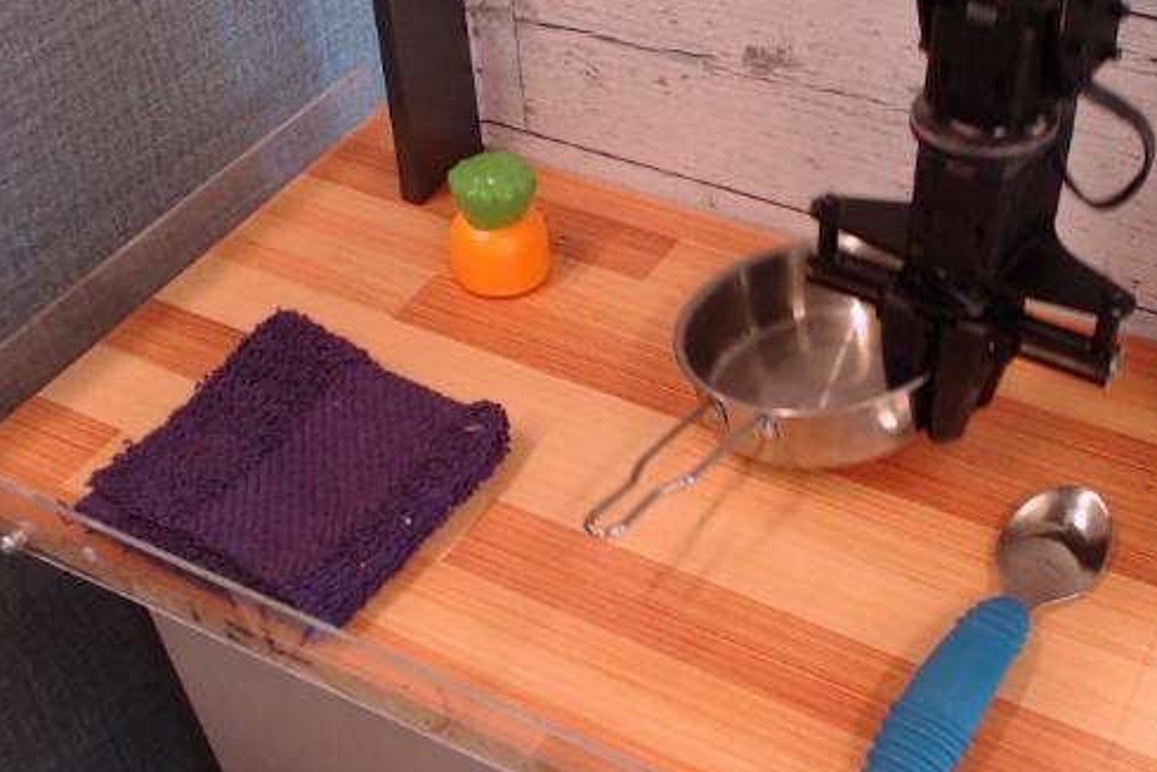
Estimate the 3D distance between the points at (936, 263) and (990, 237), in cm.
2.1
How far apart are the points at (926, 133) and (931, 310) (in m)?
0.068
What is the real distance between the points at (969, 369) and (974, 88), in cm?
8.9
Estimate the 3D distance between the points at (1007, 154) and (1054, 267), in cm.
5.0
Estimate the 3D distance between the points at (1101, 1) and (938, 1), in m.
0.042
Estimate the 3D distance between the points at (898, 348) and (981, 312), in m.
0.030
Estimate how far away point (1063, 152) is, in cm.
42.6
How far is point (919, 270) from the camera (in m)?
0.440
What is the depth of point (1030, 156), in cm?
38.8
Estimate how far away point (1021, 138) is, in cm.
38.9
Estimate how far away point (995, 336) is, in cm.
42.4
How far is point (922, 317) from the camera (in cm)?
43.9
